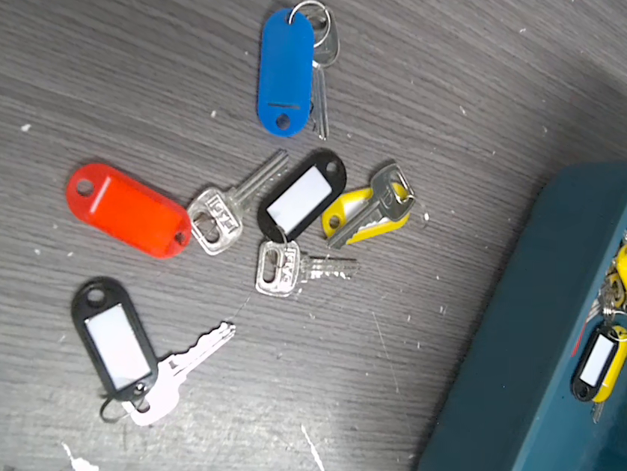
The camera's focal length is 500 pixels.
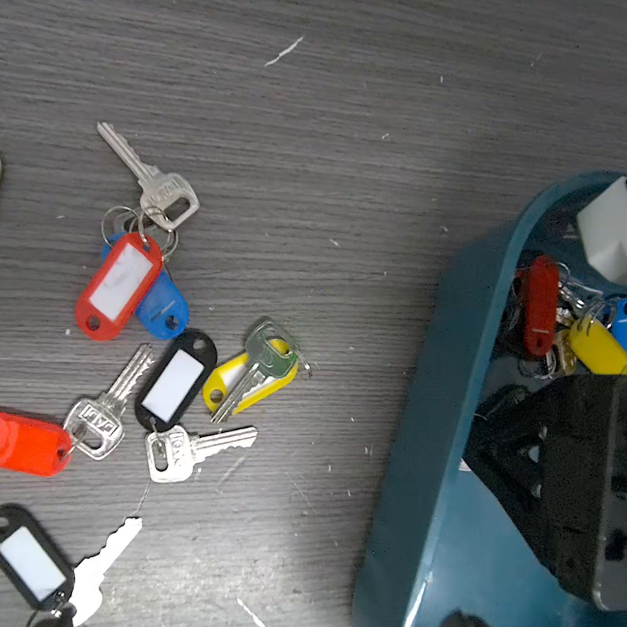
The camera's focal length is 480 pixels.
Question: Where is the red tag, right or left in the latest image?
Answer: left

